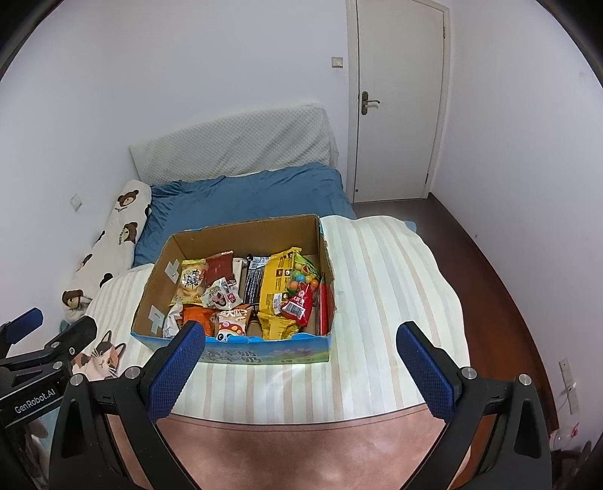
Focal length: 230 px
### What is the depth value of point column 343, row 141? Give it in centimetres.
168.7 cm

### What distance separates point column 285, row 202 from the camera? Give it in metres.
1.292 m

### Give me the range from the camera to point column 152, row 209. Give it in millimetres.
1371 mm

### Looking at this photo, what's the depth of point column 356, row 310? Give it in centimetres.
40.2 cm

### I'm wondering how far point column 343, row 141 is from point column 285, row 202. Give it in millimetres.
842 mm

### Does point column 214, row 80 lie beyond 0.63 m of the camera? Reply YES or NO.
YES

